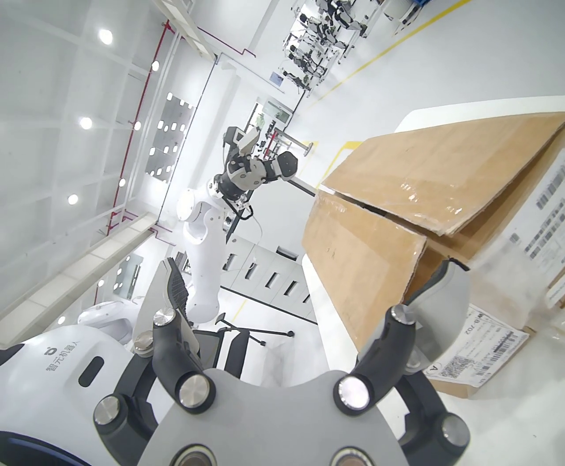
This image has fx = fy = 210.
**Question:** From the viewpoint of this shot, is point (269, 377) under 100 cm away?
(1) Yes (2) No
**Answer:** 2

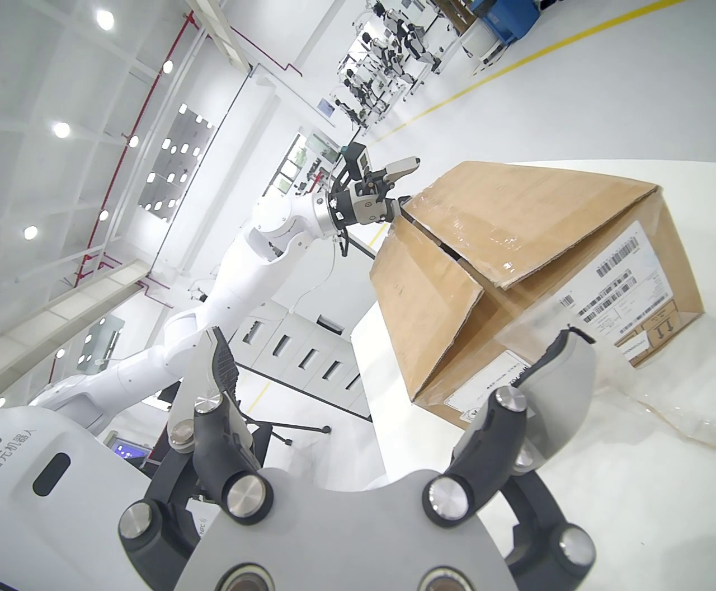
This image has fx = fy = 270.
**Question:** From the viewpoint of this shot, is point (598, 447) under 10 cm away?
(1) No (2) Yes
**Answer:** 1

